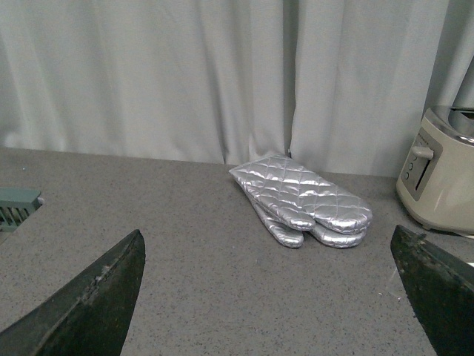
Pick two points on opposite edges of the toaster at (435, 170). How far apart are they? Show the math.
Real size ≈ 22.1 cm
Endpoints: (435, 107), (435, 228)
Size in the image = 228 − 107 = 121 px
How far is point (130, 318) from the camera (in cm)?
8.8
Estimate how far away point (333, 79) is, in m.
0.567
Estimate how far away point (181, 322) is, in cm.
37.3
